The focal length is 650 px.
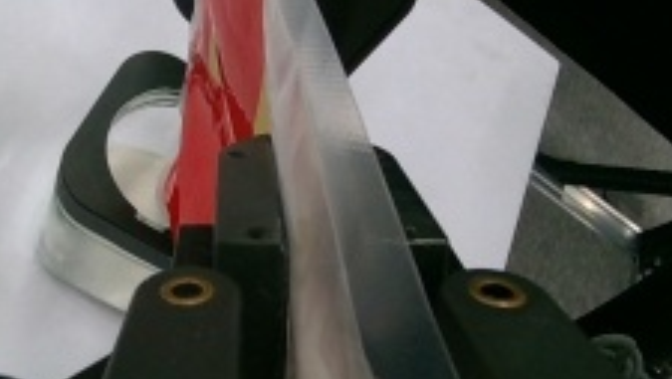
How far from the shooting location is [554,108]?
159.9cm

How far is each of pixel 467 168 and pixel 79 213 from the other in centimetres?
26.5

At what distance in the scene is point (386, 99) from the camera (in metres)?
0.40

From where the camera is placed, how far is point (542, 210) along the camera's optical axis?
1.47 meters

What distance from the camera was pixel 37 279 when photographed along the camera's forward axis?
0.26 meters

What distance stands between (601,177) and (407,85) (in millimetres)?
1164

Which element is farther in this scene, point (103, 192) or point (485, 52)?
point (485, 52)

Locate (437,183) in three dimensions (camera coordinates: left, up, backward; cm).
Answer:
(-5.8, 0.4, -39.6)

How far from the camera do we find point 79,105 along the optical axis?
11.84 inches

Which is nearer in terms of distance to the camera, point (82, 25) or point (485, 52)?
point (82, 25)

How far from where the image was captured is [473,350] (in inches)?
2.78

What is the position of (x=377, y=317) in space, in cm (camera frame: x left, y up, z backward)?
(-0.5, -1.5, -7.6)

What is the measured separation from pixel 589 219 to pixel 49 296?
1.42m

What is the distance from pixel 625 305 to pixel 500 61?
235mm

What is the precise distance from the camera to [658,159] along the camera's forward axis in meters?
1.69

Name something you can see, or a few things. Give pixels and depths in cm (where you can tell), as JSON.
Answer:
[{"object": "container", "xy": [126, 183], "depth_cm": 21.1}, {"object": "pouch", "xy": [225, 16]}]

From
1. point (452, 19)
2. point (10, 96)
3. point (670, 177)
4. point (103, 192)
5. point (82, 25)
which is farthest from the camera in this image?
point (670, 177)

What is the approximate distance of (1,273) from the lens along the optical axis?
254 millimetres
